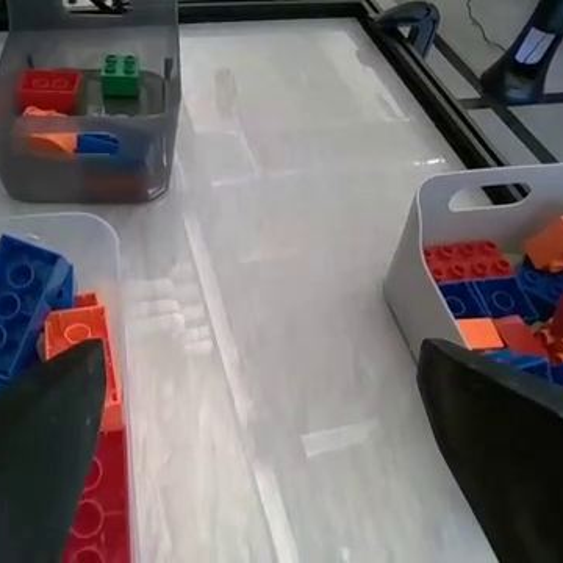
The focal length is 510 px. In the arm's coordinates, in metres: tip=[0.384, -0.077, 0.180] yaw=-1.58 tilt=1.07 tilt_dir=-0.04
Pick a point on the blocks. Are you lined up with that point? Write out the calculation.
Blocks: pixel (2, 307)
Spot straight below the gripper: (211, 562)
Gap right in the picture: about -0.106 m
Gap up in the picture: about 0.093 m
Picture right, in the arm's axes = (cos(yaw), sin(yaw)) = (cos(-1.58), sin(-1.58)) = (-0.009, -1.000)
Picture up, in the arm's axes = (-sin(yaw), cos(yaw)) = (1.000, -0.009)
Move = gap right * picture right + gap up * picture up = -0.106 * (-0.009, -1.000) + 0.093 * (1.000, -0.009) = (0.094, 0.105) m
Goal = tip + move = (0.384, -0.077) + (0.094, 0.105) = (0.478, 0.028) m
Length of the move = sqrt(0.094^2 + 0.105^2) = 0.141 m
Lined up (within 0.02 m)? 0.141 >= 0.02, so no
